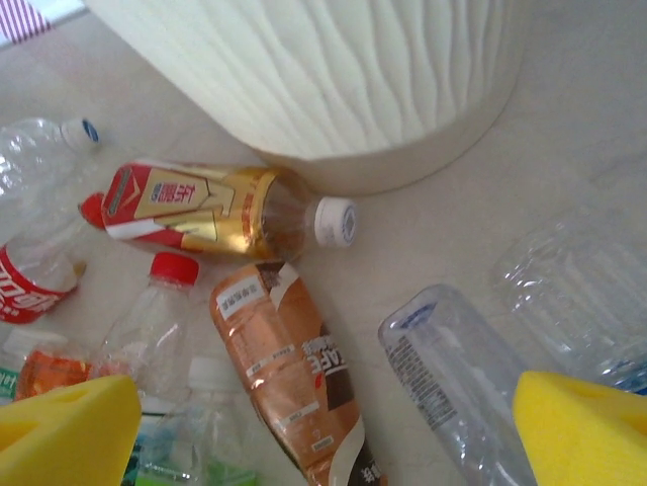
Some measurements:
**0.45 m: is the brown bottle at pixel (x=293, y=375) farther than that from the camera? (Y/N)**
N

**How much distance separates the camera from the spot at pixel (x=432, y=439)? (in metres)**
Close to 0.217 m.

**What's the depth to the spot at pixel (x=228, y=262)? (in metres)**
About 0.295 m.

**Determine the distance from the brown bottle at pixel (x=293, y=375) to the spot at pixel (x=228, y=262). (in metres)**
Around 0.120 m.

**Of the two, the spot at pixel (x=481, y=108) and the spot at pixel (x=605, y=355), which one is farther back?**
The more distant is the spot at pixel (x=481, y=108).

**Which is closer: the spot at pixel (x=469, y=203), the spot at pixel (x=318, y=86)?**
Should be the spot at pixel (x=318, y=86).

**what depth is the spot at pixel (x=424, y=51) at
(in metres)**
I'd estimate 0.162 m.

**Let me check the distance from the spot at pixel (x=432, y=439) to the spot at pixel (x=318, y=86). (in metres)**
About 0.192 m.

